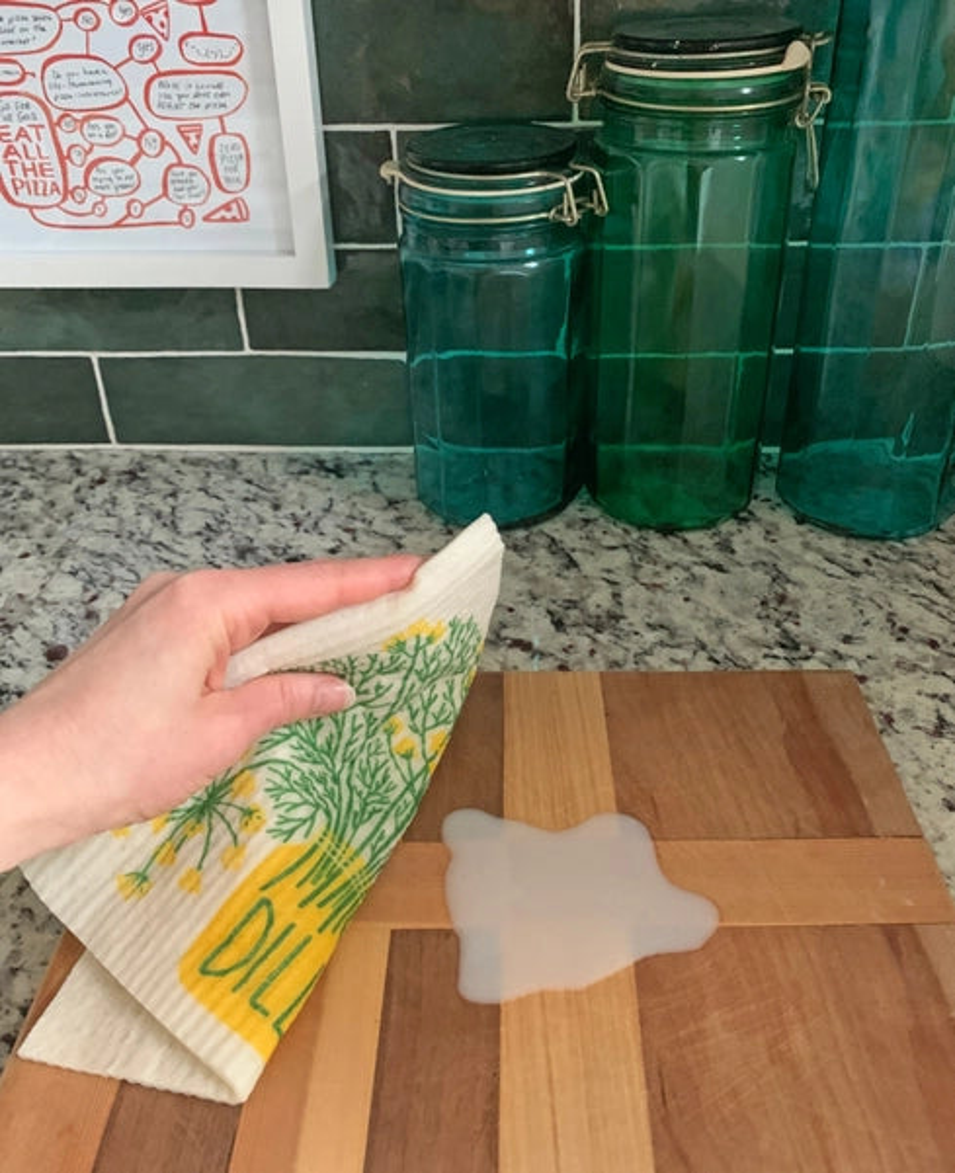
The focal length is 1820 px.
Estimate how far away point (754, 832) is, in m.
0.544
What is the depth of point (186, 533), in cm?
71.3
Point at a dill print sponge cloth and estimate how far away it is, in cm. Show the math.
Location: (266, 846)
Endpoints: (90, 1068), (495, 529)
Size in pixels = √((495 - 90)² + (1068 - 529)²) = 674 px
Actual size ≈ 19.0 cm
Distance = focal length × actual size / size in pixels = 1820 × 19.0 / 674 = 51.3 cm
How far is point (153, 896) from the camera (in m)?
0.513
